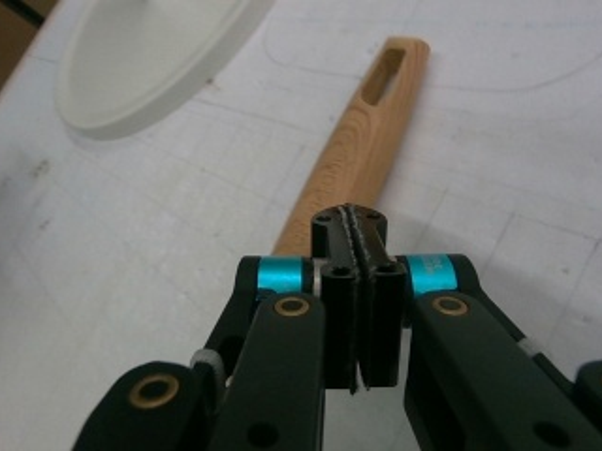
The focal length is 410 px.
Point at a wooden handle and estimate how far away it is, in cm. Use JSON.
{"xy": [360, 153], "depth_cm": 13.0}
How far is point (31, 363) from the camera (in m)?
0.198
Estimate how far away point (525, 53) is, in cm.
11.9
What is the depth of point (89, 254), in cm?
20.6
